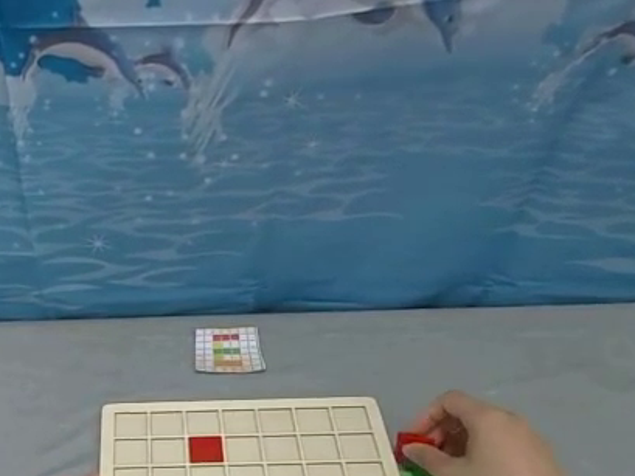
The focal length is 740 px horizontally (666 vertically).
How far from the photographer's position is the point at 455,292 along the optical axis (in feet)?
2.432

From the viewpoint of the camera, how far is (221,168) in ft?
1.905

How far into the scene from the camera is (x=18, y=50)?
19.39 inches

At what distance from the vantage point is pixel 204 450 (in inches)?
21.98

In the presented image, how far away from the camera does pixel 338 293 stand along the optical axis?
0.726 m

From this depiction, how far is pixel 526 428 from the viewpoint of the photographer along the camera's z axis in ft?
1.656

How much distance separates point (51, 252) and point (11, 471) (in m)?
0.207

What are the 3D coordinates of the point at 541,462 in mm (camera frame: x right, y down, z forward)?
(134, 153, 487)

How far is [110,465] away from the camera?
1.744 feet

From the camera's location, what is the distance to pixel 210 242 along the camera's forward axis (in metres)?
0.632

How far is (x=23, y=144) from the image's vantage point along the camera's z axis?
534 millimetres

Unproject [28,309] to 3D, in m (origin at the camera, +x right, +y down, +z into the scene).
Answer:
(-0.262, 0.068, 0.649)

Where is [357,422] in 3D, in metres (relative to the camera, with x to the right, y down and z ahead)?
(0.033, 0.161, 0.599)

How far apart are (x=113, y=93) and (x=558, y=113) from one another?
31.9 cm
